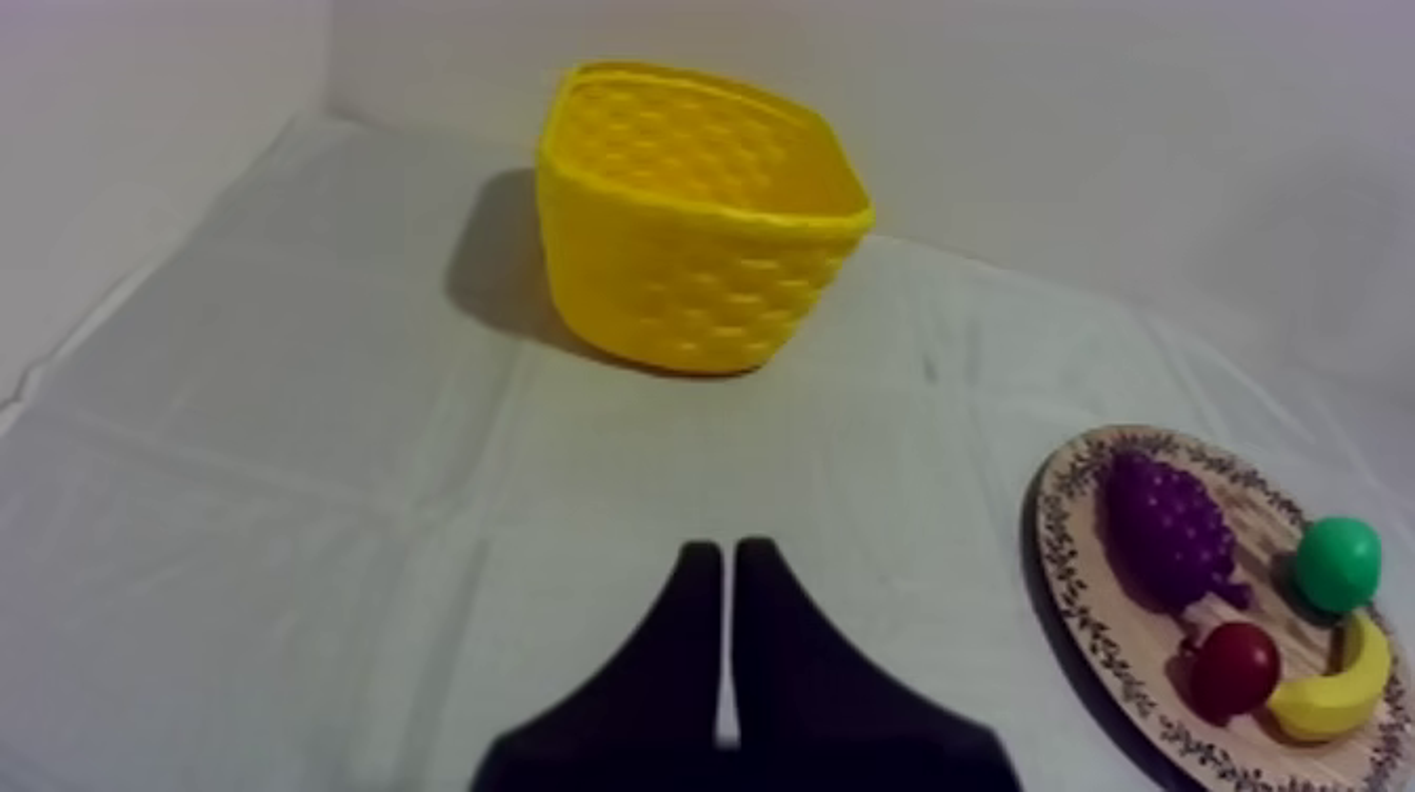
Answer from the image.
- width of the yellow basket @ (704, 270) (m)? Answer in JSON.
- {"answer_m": 0.169}
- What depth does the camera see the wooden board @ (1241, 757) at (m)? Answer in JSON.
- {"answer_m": 0.327}
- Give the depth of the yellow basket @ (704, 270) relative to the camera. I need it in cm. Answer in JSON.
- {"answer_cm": 41.8}
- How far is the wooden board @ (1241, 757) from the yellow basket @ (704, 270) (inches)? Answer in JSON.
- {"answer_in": 15.2}
